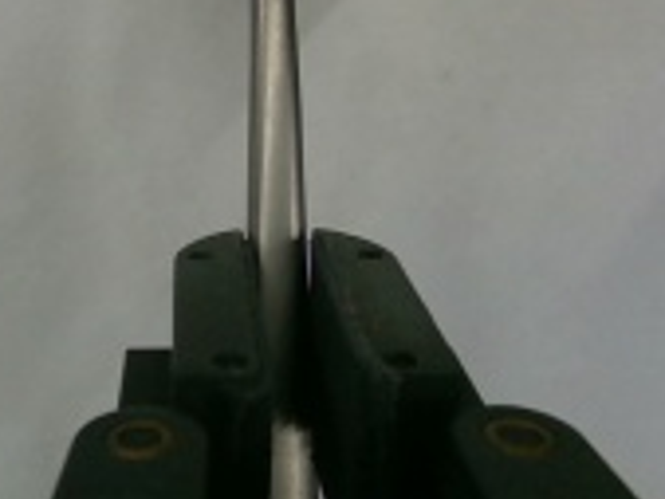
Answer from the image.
A string stretched from the surface at (182, 442) to the fork at (273, 68) would measure 0.043m.
The range from the camera to the fork at (273, 68) is 0.092m.
The surface at (328, 394) is at a depth of 0.085m.
From the viewpoint of this photo, the surface at (367, 253) is 0.094m away.
The range from the camera to the surface at (222, 449) is 0.072m.
Along the camera's viewing axis, the surface at (182, 442) is 0.066m out.
